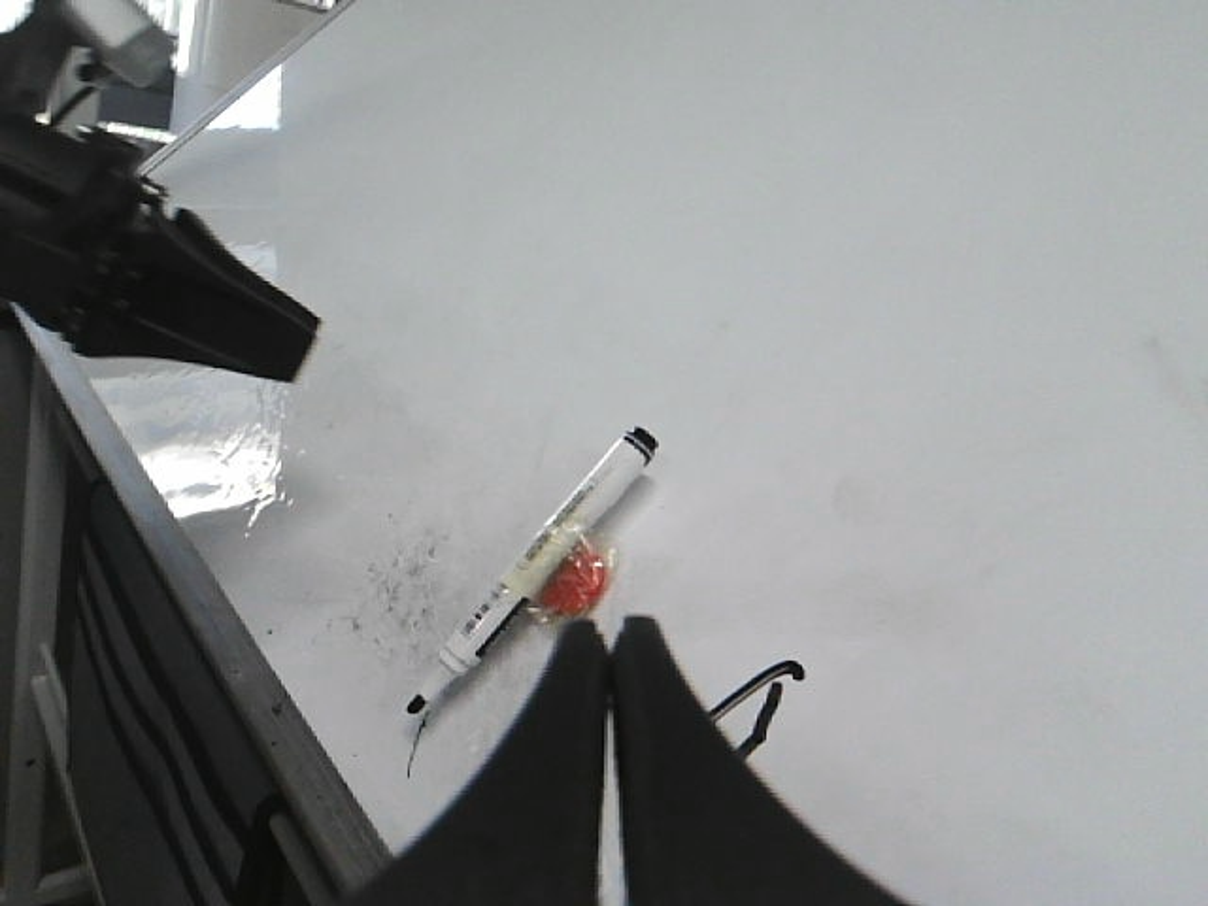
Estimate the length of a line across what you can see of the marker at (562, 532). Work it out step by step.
Actual span ≈ 13.8 cm
Endpoints: (408, 712), (648, 433)
Apparent span = sqrt((648 - 408)^2 + (712 - 433)^2) = 368 px
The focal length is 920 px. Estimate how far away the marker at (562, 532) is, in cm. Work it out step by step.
Depth = focal length * actual span / apparent span = 920 * 13.8 / 368 = 34.5 cm
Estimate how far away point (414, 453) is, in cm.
45.8
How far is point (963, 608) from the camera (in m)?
0.295
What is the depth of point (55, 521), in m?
0.916
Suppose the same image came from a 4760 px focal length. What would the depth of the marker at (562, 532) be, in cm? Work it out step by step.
Depth = focal length * actual span / apparent span = 4760 * 13.8 / 368 = 178.5 cm
